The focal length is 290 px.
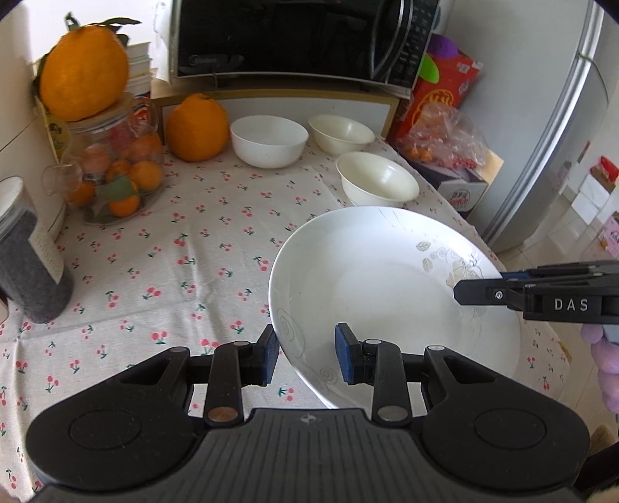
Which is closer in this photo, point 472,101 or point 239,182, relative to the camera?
point 239,182

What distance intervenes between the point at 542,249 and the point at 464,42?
1.060 meters

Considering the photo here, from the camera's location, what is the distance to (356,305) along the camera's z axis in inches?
6.96

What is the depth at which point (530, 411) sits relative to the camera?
0.048m

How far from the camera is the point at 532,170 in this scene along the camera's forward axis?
60.3 cm

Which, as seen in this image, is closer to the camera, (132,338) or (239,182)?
(132,338)

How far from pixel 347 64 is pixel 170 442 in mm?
526

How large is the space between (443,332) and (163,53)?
0.485 m

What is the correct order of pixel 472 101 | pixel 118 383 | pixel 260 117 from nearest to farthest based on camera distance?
pixel 118 383 < pixel 260 117 < pixel 472 101

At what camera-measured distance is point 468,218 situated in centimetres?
86.0

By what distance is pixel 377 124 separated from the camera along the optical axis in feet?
1.896

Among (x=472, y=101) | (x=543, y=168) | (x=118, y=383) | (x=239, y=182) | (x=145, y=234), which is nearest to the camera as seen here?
(x=118, y=383)

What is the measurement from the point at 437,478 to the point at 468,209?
0.929 meters

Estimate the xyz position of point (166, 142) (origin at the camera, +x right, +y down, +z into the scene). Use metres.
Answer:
(-0.221, -0.189, 0.388)

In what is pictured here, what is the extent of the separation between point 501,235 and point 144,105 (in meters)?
0.989

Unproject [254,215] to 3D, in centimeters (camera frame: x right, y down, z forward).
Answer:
(-6.0, -5.4, 32.4)

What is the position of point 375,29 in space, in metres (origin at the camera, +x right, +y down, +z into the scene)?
(0.117, -0.402, 0.366)

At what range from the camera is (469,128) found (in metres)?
0.643

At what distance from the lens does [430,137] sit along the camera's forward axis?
0.678 metres

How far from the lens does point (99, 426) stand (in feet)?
0.149

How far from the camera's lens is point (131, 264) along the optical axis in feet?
0.805

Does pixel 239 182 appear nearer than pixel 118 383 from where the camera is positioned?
No

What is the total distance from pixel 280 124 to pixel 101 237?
0.304m
